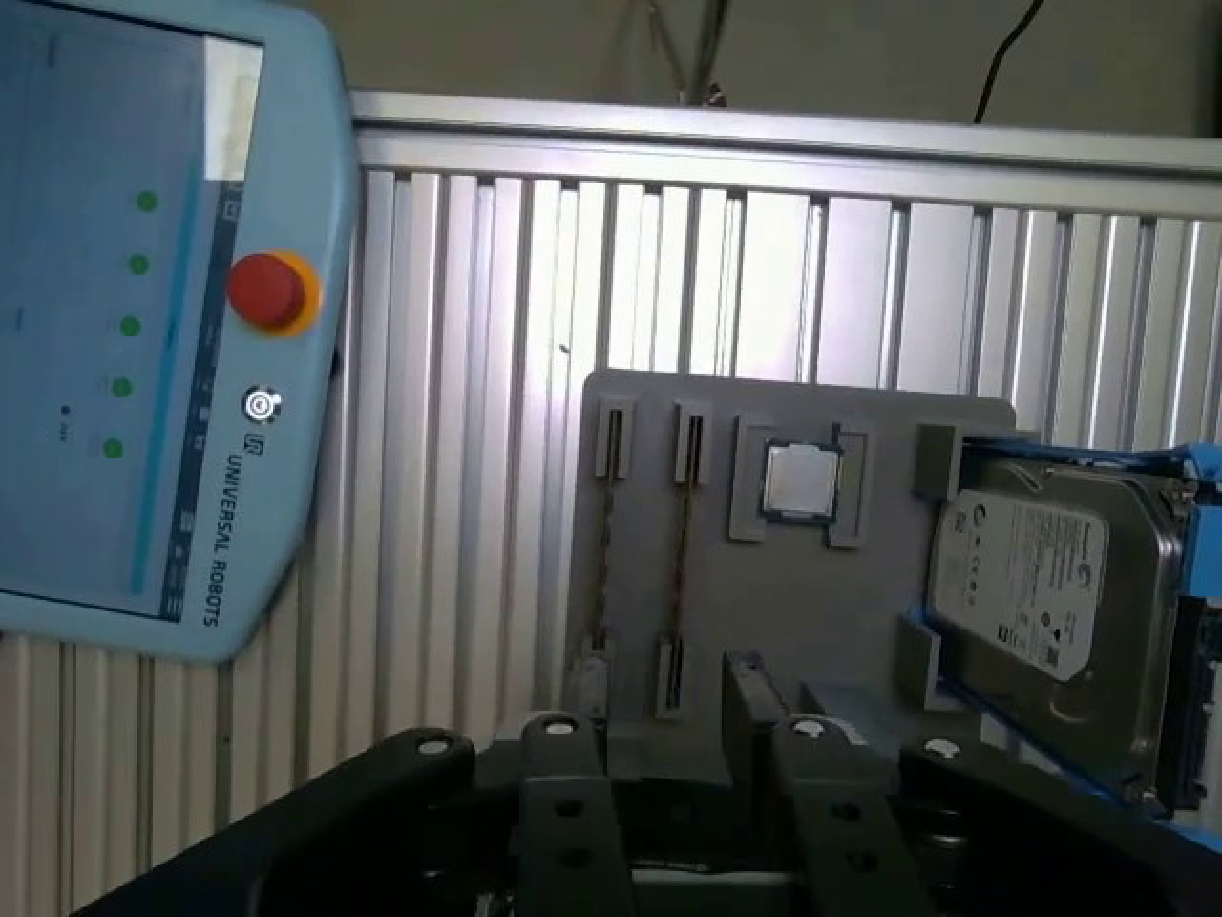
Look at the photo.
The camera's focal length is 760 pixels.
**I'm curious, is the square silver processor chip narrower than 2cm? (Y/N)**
N

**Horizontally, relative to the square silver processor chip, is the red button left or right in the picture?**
left

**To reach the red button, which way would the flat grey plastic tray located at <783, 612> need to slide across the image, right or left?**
left

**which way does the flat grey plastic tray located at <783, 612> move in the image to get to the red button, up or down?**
up

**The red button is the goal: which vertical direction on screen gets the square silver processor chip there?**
up

